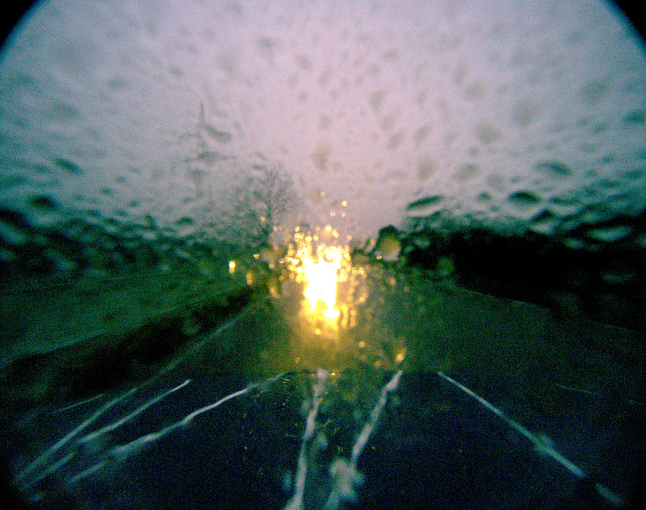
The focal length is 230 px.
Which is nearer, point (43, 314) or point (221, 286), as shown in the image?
point (43, 314)

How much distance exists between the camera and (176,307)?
2177cm

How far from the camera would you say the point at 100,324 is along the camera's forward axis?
16.4 m

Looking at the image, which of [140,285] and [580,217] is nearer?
[580,217]

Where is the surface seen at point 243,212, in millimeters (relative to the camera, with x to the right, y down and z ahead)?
(-9203, -5158, 25765)

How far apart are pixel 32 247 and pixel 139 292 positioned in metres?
86.0

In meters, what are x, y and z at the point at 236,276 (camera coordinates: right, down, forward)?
(-21.86, 4.77, 56.36)

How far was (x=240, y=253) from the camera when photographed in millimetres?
23158

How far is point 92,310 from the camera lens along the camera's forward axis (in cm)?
2223

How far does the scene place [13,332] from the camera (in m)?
15.6

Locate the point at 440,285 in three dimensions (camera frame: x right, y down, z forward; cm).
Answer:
(571, 136, 1115)

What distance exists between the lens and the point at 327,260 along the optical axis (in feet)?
61.8

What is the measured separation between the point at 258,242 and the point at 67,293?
32.5 m

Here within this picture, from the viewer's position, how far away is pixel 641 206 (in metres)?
10.9

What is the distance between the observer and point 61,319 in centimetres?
1885

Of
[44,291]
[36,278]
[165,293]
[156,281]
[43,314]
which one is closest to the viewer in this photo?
[43,314]

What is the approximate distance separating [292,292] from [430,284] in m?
7.06

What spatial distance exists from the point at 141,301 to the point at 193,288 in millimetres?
9775

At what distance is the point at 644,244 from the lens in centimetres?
853

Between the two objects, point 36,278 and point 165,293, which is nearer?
point 165,293

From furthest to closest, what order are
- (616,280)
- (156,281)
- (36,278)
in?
1. (36,278)
2. (156,281)
3. (616,280)

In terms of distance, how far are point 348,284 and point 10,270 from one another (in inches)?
4715

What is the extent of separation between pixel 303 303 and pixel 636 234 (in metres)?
12.7
